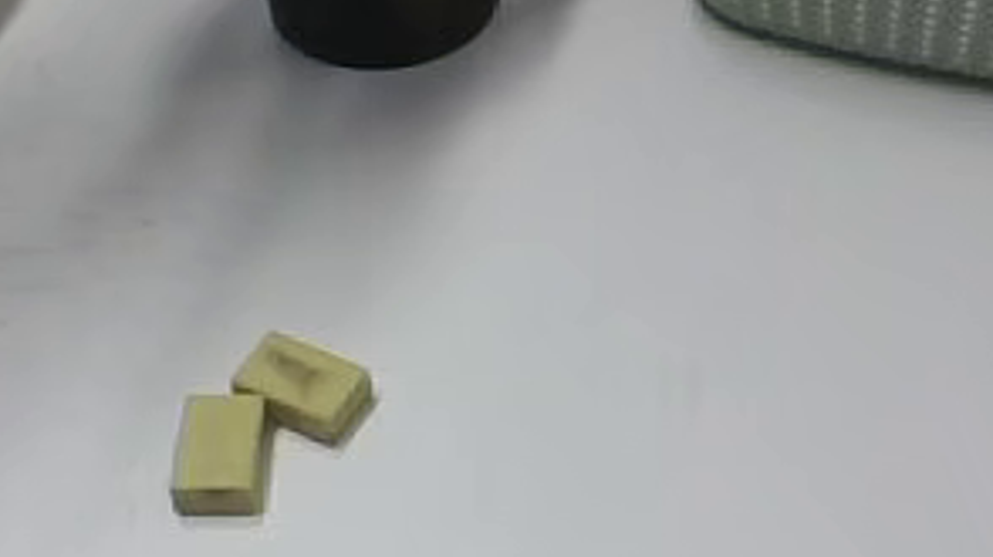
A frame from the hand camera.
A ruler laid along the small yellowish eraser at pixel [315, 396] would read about 3.2 centimeters.
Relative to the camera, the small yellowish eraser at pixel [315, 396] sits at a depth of 41.0 centimeters.
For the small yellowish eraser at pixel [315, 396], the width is 2.2 centimeters.
